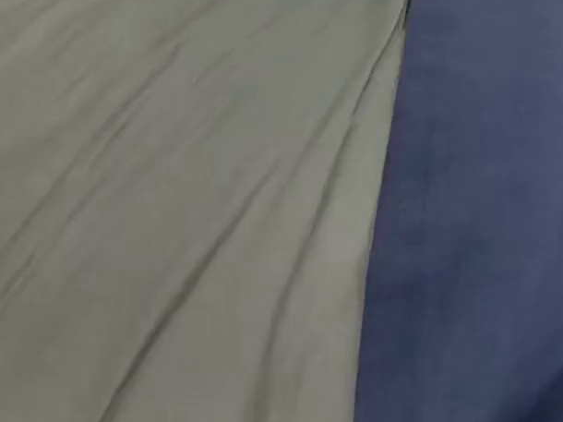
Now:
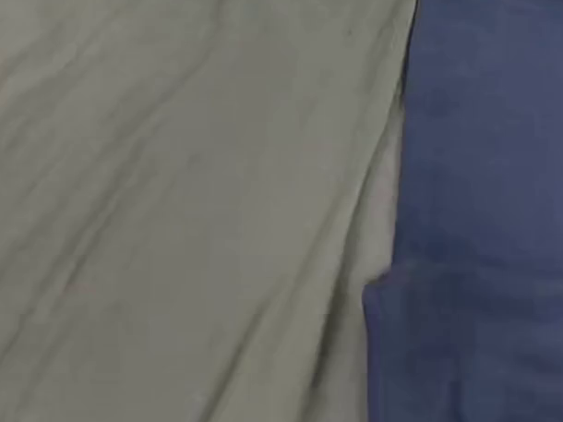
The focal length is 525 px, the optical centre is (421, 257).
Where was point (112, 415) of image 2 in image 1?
[133, 248]
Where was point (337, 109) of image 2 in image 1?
[349, 26]
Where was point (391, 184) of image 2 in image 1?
[393, 80]
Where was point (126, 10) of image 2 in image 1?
out of view
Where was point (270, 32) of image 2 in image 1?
out of view
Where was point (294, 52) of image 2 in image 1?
out of view
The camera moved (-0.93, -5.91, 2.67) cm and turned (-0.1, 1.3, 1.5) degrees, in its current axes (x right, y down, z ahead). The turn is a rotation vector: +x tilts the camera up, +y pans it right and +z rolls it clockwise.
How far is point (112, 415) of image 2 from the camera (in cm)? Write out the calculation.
Match in image 1: (133, 248)
Lens distortion: too large to triangulate
Estimated depth ~ 16.7 cm
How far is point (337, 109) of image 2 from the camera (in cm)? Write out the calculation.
Match in image 1: (349, 26)
Lens distortion: too large to triangulate
Estimated depth ~ 25.8 cm
